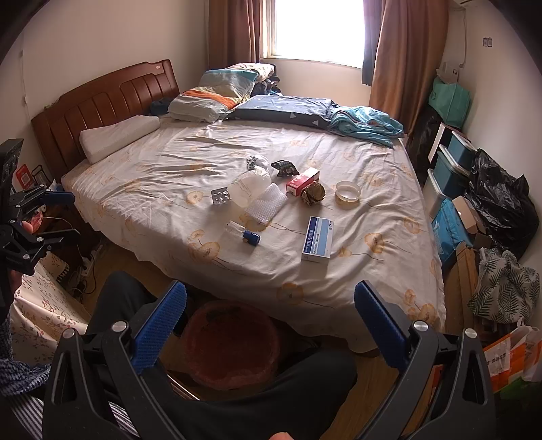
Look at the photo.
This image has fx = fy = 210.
point (287, 173) depth - 0.720 meters
point (256, 281)-point (277, 357) closer to camera - Point (256, 281)
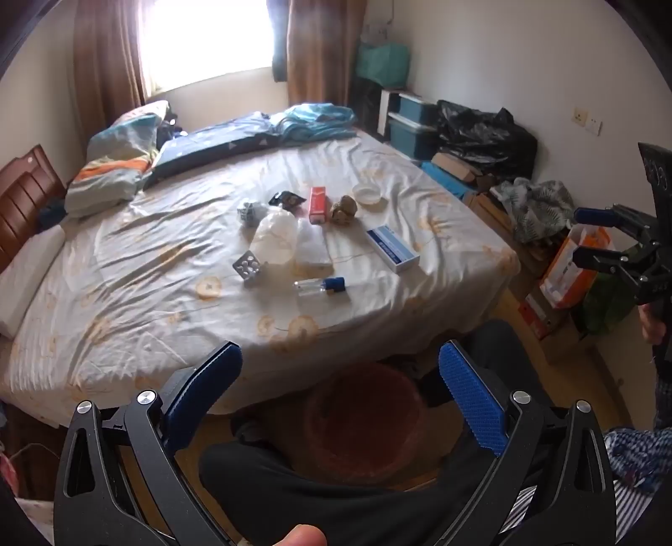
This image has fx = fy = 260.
point (366, 467) depth - 0.499 meters
point (343, 284)-point (431, 144) closer to camera - Point (343, 284)
